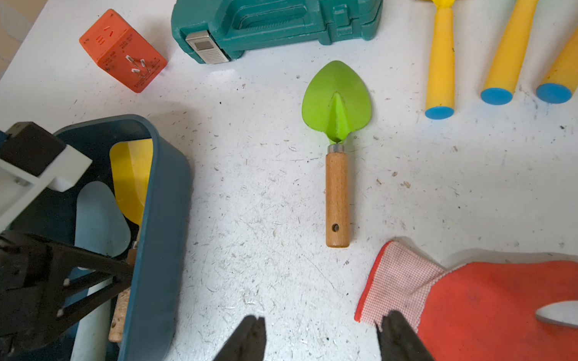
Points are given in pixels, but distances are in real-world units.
How far is point (486,32) to point (225,186)? -> 0.316 m.
i need the depth for point (225,186) -> 0.295 m.
which is deeper point (25,129) or point (114,346) -> Point (114,346).
In terms of depth, which comes first from the camera: point (99,48) or point (311,162)? -> Point (311,162).
